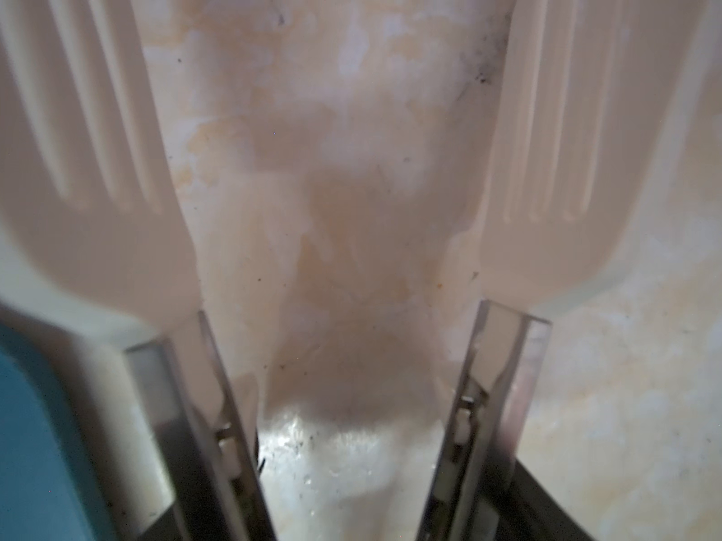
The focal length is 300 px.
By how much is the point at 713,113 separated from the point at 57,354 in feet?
0.734

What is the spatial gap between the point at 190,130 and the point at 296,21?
43 mm

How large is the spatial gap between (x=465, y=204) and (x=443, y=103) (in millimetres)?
30

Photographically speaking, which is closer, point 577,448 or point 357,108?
point 357,108

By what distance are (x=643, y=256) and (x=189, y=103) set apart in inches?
6.10

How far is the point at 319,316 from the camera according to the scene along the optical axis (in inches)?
3.95

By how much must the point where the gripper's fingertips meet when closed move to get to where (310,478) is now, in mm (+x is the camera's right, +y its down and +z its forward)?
(-16, 20, 13)

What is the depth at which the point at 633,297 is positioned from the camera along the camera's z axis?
0.108m

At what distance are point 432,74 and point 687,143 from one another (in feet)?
0.291

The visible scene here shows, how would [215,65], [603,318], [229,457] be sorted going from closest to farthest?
[229,457] < [215,65] < [603,318]

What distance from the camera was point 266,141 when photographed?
91mm

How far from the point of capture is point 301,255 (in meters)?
0.097

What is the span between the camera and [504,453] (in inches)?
2.47

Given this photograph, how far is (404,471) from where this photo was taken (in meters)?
0.111

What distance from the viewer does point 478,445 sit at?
0.209 feet

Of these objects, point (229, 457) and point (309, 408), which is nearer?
point (229, 457)

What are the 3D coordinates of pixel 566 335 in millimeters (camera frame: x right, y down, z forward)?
(72, 21, 108)

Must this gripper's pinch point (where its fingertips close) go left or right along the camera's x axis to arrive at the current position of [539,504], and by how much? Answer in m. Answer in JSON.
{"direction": "right", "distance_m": 0.038}

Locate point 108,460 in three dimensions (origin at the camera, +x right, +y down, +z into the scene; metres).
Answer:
(-0.084, 0.059, 0.100)

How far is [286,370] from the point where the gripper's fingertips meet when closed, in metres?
0.029

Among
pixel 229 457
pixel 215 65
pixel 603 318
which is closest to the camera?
pixel 229 457

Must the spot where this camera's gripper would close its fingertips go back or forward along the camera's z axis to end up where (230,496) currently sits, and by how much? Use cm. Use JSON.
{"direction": "back", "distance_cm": 3.8}

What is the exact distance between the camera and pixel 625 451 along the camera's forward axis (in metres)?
0.117

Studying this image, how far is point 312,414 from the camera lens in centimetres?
10.5

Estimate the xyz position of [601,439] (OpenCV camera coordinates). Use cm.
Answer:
(8.9, 5.9, 11.5)

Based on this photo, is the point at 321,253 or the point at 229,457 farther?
the point at 321,253

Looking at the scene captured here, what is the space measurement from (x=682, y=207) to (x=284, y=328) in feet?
0.460
